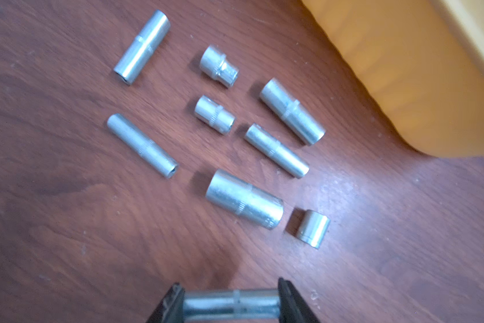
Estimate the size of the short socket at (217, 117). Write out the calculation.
True size ≈ 2.5 cm
Edges: (196, 103), (231, 126)
Apparent size = √((231 - 196)² + (126 - 103)²) = 42 px
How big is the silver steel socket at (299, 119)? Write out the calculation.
True size ≈ 4.8 cm
Edges: (265, 85), (319, 139)
Apparent size = √((319 - 265)² + (139 - 85)²) = 76 px
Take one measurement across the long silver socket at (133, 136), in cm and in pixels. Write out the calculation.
True size ≈ 5.0 cm
Edges: (110, 116), (174, 173)
Apparent size = √((174 - 110)² + (173 - 116)²) = 86 px
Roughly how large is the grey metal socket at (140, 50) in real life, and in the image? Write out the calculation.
True size ≈ 4.7 cm
Edges: (121, 78), (165, 15)
Apparent size = √((165 - 121)² + (78 - 15)²) = 77 px
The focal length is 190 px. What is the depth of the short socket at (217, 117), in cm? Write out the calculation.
Depth = focal length · true size / apparent size = 190 · 2.5 / 42 = 11.3 cm
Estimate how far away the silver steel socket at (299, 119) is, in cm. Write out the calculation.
Depth = focal length · true size / apparent size = 190 · 4.8 / 76 = 12.0 cm
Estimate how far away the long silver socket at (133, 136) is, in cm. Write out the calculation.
Depth = focal length · true size / apparent size = 190 · 5.0 / 86 = 11.0 cm
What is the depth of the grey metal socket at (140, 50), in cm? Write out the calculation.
Depth = focal length · true size / apparent size = 190 · 4.7 / 77 = 11.6 cm
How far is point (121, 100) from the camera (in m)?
0.13
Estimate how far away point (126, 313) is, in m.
0.12
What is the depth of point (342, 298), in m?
0.13
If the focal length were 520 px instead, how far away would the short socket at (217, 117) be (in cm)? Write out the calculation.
Depth = focal length · true size / apparent size = 520 · 2.5 / 42 = 31.0 cm
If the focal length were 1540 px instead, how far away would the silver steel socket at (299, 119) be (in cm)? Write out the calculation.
Depth = focal length · true size / apparent size = 1540 · 4.8 / 76 = 97.3 cm
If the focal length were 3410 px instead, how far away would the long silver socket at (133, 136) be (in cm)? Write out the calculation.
Depth = focal length · true size / apparent size = 3410 · 5.0 / 86 = 198.3 cm
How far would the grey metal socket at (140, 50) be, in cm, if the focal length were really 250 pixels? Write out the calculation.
Depth = focal length · true size / apparent size = 250 · 4.7 / 77 = 15.3 cm
